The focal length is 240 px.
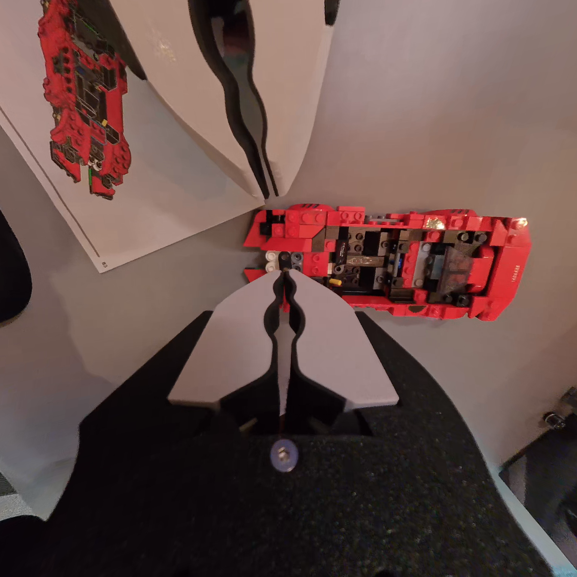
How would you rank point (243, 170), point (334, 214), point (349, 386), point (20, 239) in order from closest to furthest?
point (349, 386), point (243, 170), point (334, 214), point (20, 239)

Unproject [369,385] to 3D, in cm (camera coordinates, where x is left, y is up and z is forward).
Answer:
(-2.3, -2.7, 6.8)

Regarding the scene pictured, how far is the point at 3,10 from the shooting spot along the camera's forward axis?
12.7 cm

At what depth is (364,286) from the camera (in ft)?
0.580

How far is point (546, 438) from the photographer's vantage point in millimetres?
226

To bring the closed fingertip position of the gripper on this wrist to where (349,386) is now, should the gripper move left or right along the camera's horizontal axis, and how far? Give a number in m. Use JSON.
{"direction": "right", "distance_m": 0.019}

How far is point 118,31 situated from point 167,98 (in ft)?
0.060

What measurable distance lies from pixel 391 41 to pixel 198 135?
5.16 inches

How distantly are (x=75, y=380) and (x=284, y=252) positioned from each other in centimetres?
20.4

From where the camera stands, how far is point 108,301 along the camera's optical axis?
7.04 inches

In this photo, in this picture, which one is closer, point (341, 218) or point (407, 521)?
point (407, 521)

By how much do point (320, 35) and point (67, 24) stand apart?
0.510 ft

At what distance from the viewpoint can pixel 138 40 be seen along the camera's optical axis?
7.3 cm

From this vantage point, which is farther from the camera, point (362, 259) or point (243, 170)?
point (362, 259)

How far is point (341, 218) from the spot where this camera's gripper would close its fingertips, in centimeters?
4.7

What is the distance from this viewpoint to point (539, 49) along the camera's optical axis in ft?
0.454

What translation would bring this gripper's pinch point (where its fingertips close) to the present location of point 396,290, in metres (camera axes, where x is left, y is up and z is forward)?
(-0.075, -0.011, 0.020)

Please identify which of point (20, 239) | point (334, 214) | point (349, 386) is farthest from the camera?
point (20, 239)

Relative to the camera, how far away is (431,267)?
157mm

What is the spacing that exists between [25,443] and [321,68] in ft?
1.159

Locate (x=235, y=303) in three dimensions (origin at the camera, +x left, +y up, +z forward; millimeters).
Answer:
(22, -6, 99)

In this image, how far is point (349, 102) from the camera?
5.69 inches

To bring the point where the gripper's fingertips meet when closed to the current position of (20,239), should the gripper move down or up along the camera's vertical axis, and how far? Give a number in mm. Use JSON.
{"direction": "up", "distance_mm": 24}

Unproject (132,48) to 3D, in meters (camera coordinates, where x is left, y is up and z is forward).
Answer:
(0.048, 0.074, 0.075)

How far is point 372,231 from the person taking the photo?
0.163 metres

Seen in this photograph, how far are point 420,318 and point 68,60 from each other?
0.277m
